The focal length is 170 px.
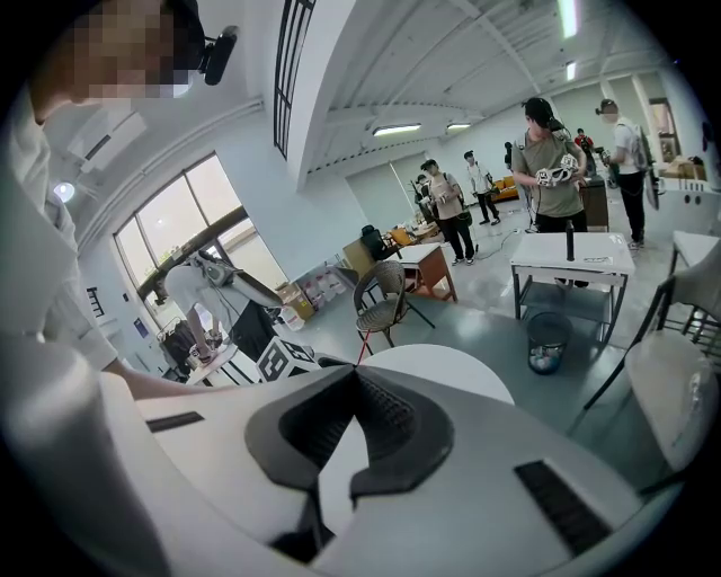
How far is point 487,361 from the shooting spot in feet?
2.957

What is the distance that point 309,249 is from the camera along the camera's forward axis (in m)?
3.834

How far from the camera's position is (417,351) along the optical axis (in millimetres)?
483

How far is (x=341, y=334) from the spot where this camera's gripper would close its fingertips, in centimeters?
230.8

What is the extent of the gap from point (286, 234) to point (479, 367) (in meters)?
4.025

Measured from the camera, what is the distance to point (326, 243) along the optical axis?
3951mm

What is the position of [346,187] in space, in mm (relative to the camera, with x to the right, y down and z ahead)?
(-301, -2441, 3989)

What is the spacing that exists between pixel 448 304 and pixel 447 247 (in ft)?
7.923

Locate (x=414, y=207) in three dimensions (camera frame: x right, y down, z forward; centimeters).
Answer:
(176.4, -240.9, 500.8)

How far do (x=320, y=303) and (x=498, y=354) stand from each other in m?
3.155

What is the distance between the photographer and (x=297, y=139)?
1993mm

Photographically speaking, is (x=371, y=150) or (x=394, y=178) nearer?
(x=371, y=150)

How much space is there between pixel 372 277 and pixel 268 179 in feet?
12.026

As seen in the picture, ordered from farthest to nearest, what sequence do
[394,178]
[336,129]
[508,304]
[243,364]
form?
[394,178] > [243,364] > [336,129] > [508,304]

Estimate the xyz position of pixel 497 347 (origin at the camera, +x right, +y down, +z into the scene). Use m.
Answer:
(0.942, 0.433, 0.929)

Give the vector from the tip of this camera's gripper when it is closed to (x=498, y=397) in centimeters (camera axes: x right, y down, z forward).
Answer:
(29.2, 17.8, 14.4)

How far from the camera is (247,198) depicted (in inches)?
126.62

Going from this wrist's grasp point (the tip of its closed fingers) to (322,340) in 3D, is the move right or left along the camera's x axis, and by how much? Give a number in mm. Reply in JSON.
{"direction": "left", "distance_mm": 505}

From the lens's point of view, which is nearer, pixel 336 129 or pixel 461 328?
pixel 461 328

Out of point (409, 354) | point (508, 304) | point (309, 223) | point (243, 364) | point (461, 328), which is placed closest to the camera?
point (409, 354)

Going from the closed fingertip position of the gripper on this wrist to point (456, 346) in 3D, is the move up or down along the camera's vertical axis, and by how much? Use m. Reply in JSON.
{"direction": "down", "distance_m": 0.410}

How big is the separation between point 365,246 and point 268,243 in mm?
2291

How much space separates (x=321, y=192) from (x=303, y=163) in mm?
1361

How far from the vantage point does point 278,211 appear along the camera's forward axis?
3497 mm

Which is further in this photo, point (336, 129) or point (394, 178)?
point (394, 178)

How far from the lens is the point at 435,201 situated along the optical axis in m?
2.288

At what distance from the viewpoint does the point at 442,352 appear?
1.427 ft
